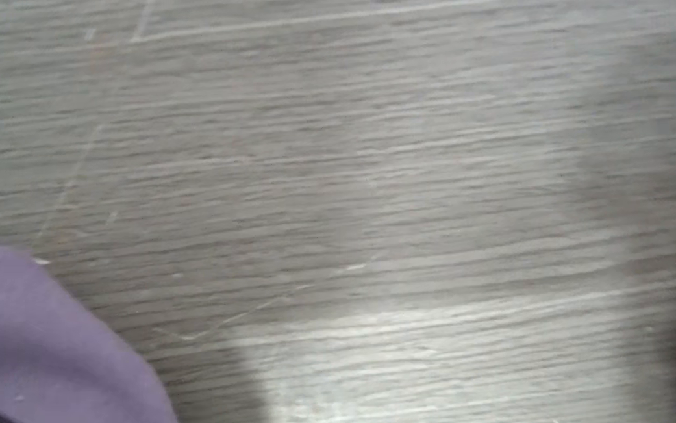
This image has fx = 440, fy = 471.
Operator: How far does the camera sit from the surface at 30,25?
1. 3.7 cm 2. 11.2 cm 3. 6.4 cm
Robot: 2. 11.2 cm
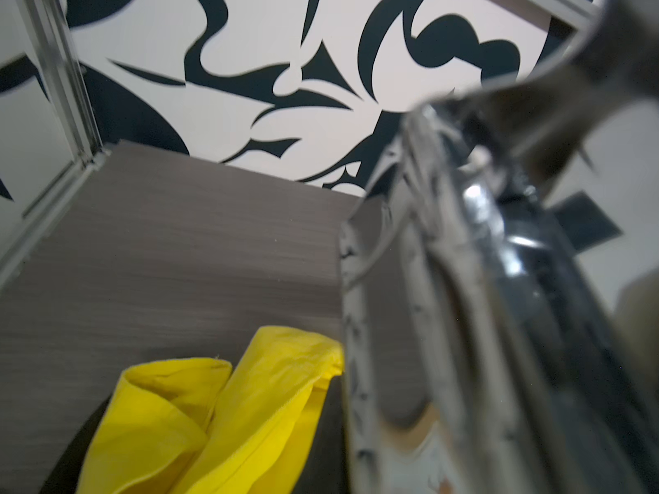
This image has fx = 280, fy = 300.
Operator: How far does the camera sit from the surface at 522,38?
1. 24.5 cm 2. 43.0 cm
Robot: 2. 43.0 cm
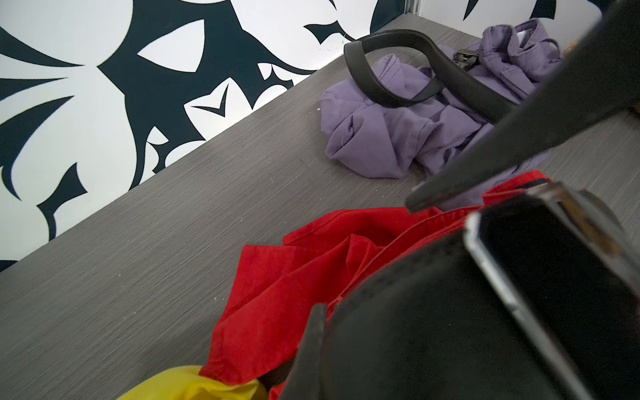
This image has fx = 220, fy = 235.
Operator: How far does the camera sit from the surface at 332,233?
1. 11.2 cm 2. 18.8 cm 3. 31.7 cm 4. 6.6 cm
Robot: 3. 31.7 cm
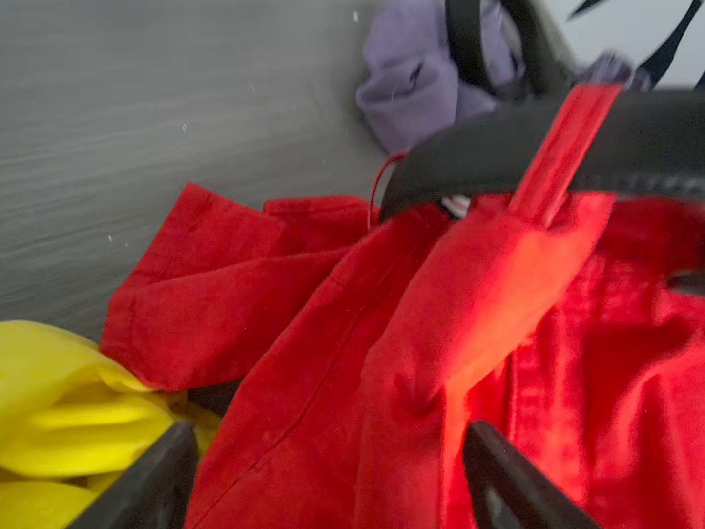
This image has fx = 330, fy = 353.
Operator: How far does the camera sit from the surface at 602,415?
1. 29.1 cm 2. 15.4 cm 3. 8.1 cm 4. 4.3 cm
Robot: 2. 15.4 cm
